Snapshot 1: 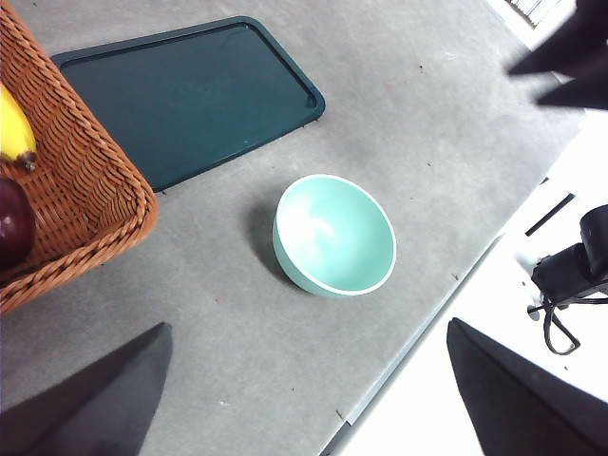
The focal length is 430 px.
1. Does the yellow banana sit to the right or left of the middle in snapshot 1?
left
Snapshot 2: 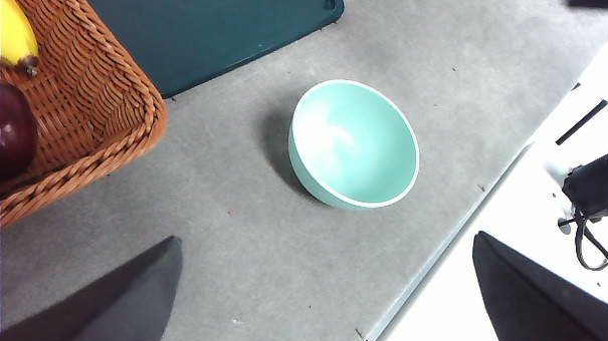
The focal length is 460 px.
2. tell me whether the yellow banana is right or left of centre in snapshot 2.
left
